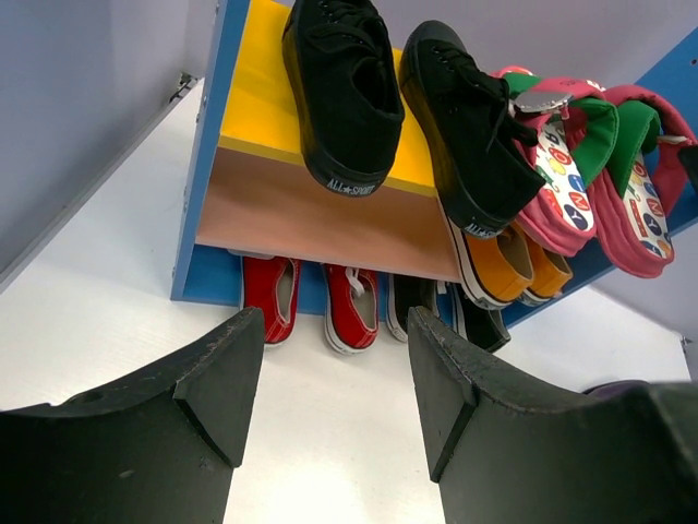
What's the distance to the point at (19, 384) from the camera position? (Unit: metres)

About 0.403 meters.

Which is the more distant of the point at (651, 67) and the point at (550, 121)?

Looks like the point at (651, 67).

How much distance separates the camera from the point at (135, 253)? (Unit: metres)

About 0.514 meters.

How far does the camera sit from the point at (67, 116)? (Unit: metres)

Depth: 0.455 meters.

Checking: how far is the point at (260, 227) from my camera right now? (Unit: metres)

It's 0.436 meters away.

Depth to the point at (72, 152), please. (Unit: metres)

That's 0.497 meters.

